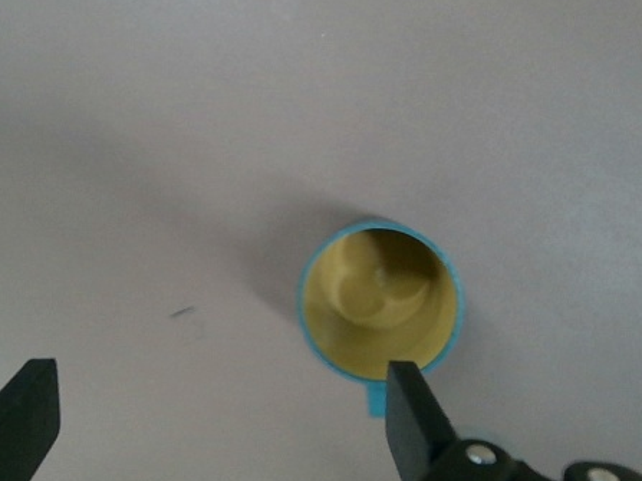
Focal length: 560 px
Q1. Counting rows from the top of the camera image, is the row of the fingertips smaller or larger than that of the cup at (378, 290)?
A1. larger

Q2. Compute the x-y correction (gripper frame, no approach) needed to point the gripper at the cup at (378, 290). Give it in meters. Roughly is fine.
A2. 0.09 m right; 0.03 m down

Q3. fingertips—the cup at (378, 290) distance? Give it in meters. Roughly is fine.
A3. ~0.23 m

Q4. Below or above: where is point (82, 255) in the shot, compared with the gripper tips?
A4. above

